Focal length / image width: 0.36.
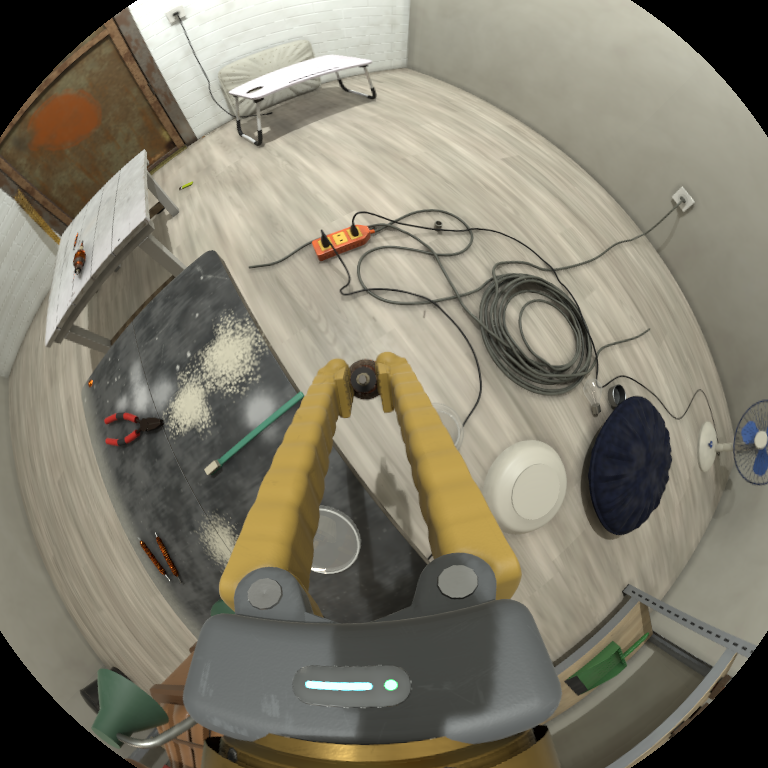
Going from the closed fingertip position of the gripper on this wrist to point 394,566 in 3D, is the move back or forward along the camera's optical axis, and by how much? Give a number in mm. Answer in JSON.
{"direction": "forward", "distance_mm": 74}

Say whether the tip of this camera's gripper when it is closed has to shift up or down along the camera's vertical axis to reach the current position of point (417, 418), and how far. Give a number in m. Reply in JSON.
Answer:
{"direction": "down", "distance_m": 0.020}

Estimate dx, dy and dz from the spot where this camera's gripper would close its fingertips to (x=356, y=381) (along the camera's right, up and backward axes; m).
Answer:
(-0.005, -0.001, 0.012)

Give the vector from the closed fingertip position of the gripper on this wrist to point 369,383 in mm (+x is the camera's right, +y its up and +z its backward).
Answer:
(5, -3, 12)

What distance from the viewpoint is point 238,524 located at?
31.5cm

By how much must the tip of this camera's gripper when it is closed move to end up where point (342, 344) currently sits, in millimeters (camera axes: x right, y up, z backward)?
(-84, 93, -426)

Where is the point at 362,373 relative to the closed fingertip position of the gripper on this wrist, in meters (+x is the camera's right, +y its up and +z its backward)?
(0.000, 0.005, 0.016)

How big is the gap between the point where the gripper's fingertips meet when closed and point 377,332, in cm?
44.7

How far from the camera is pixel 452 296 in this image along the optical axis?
67.1 centimetres

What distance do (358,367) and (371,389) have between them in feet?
0.07

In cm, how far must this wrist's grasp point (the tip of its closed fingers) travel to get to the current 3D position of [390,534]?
21.4

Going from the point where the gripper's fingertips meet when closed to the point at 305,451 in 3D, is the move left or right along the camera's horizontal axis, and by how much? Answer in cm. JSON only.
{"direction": "left", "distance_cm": 1.8}

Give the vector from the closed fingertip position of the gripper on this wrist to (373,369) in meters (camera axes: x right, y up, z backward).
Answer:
(0.007, 0.010, -0.011)

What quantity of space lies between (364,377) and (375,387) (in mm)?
38

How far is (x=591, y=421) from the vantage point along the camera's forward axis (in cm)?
62.3

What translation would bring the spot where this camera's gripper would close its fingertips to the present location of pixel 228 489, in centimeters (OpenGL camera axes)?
(-20.1, -15.1, -9.1)

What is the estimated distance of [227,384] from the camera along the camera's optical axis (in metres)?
0.35

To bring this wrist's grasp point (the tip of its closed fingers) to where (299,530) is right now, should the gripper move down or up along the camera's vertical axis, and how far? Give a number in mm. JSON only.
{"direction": "down", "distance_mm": 52}

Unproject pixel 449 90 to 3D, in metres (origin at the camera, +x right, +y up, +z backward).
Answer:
(0.395, 1.772, -0.940)
